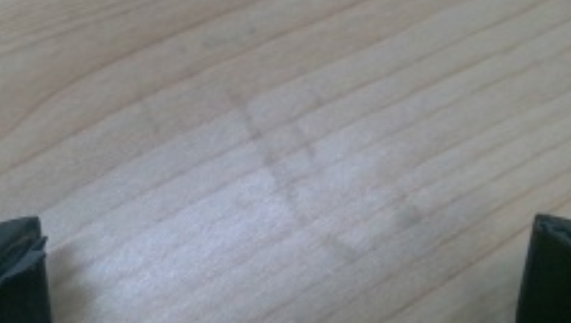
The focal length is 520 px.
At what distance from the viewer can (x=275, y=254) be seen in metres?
0.105

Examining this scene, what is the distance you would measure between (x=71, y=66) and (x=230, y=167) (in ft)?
0.140

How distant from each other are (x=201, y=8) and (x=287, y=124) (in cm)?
3.5

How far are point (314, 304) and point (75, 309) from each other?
1.83 inches

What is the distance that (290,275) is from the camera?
4.07 inches

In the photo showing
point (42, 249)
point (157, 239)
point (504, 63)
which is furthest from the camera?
point (504, 63)

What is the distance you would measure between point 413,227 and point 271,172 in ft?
0.104

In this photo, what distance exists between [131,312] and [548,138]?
0.321 ft

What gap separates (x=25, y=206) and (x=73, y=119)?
21mm

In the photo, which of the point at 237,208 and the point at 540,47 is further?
the point at 540,47

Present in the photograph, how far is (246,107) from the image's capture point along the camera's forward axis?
11.6 cm

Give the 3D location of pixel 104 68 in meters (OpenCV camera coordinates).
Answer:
(-0.040, -0.021, 0.114)

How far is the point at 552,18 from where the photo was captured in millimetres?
137

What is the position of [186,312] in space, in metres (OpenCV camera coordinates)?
(-0.019, 0.029, 0.098)

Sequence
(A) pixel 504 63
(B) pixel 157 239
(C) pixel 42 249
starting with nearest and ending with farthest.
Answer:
1. (C) pixel 42 249
2. (B) pixel 157 239
3. (A) pixel 504 63

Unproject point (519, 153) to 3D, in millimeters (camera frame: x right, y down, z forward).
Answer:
(51, -1, 122)

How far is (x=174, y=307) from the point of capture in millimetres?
98

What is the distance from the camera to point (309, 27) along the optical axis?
0.126 meters

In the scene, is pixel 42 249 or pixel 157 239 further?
pixel 157 239

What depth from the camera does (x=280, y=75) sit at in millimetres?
120

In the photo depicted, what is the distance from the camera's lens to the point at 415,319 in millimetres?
104

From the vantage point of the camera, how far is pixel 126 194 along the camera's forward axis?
0.105 metres

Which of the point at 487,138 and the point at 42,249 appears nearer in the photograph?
the point at 42,249
